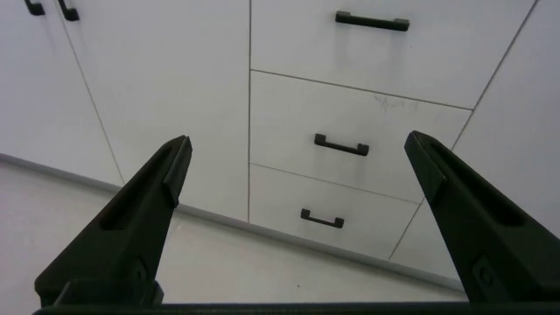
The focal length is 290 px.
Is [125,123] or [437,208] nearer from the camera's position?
[437,208]

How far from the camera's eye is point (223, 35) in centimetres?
48.6

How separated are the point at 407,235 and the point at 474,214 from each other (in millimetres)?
611

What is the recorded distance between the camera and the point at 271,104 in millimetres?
534

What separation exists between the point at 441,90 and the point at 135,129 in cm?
63.9

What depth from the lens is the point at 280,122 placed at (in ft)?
1.810

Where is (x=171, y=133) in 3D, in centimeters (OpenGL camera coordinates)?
(-24.7, 6.4, -65.1)

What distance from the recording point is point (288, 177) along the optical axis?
0.626m

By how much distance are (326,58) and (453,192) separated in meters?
0.402

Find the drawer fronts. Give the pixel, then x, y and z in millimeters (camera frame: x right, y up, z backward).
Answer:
(351, 131), at (130, 54, -521)

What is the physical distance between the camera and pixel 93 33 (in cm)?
56.0

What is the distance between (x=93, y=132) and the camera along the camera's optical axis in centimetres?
73.2

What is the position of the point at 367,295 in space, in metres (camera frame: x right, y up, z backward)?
(0.223, -0.341, -0.731)

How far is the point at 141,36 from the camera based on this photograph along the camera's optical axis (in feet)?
1.747

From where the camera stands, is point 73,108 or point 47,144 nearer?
point 73,108

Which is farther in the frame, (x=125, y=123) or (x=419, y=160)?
(x=125, y=123)

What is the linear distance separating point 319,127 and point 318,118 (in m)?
0.018

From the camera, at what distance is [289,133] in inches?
22.06
